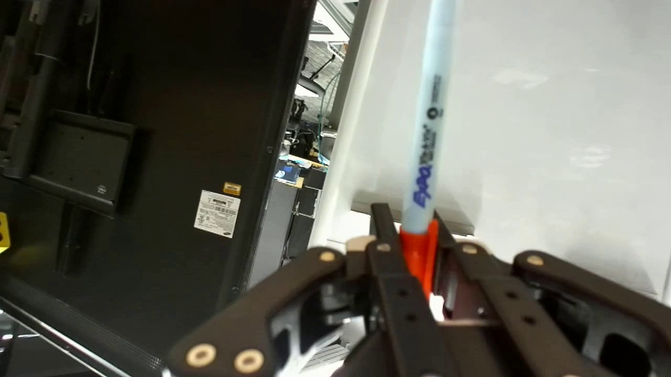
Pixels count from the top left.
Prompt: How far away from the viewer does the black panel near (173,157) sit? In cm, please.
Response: 72.3cm.

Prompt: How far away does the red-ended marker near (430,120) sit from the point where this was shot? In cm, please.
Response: 13.0cm.

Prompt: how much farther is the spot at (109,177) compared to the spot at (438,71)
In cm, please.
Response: 62.7cm.

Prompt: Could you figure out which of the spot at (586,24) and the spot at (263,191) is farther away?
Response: The spot at (586,24).

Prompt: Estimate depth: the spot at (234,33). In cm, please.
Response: 69.7cm.

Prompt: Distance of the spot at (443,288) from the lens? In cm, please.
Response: 13.3cm.

